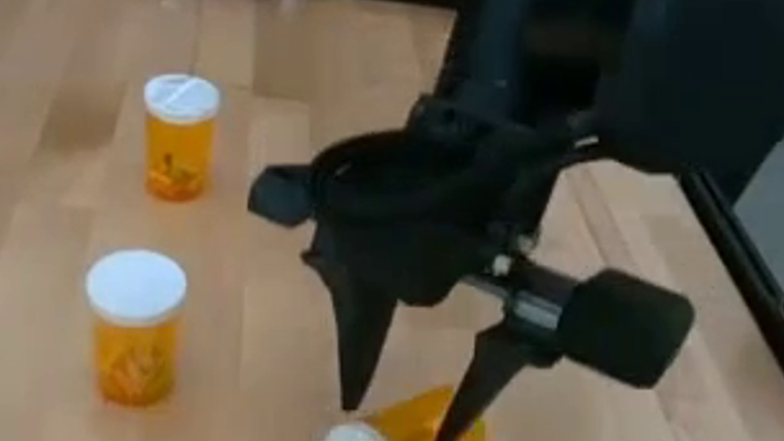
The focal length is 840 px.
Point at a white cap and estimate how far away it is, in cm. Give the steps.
Location: (132, 282)
Edges: (86, 288), (184, 288)
Size in the image = 184 - 86 = 98 px
Actual size ≈ 4.4 cm
Depth = focal length × actual size / size in the image = 840 × 4.4 / 98 = 37.7 cm
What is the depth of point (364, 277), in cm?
31.9
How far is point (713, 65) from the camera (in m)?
0.238
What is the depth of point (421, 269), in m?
0.298
